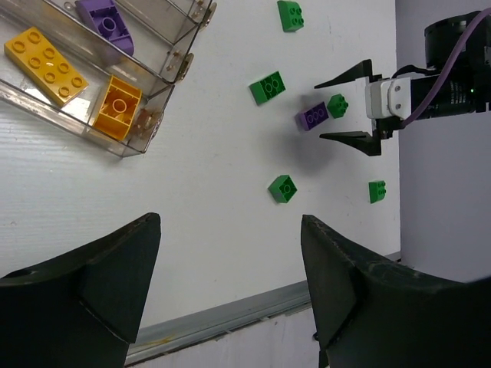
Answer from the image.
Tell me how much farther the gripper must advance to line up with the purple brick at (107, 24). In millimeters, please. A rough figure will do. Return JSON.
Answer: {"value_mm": 247}
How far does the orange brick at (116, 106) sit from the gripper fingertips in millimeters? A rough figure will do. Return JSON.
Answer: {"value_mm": 216}
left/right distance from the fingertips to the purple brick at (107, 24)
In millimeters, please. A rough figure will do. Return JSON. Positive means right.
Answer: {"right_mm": -135}
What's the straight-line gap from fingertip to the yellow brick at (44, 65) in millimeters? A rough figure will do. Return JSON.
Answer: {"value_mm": 249}
